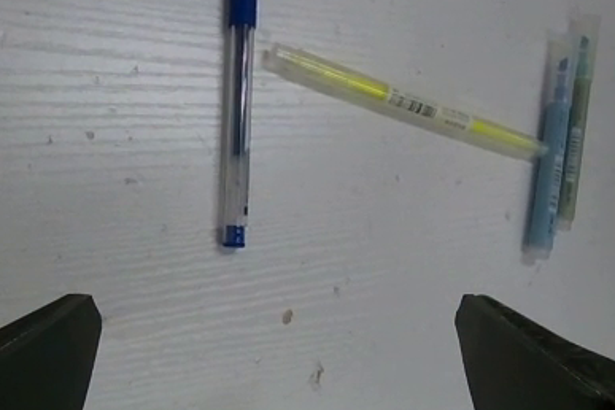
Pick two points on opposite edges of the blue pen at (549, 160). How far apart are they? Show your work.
Actual span ~ 12.1 cm
Opposite edges: (537, 258), (565, 37)
Apparent span = sqrt((565 - 537)**2 + (258 - 37)**2) = 223 px
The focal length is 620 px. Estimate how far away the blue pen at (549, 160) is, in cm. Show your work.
Distance = focal length * actual span / apparent span = 620 * 12.1 / 223 = 33.6 cm
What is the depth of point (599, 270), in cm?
33.4
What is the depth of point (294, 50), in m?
0.249
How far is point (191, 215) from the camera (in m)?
0.225
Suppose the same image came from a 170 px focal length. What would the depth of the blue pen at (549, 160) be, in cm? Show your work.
Distance = focal length * actual span / apparent span = 170 * 12.1 / 223 = 9.2 cm
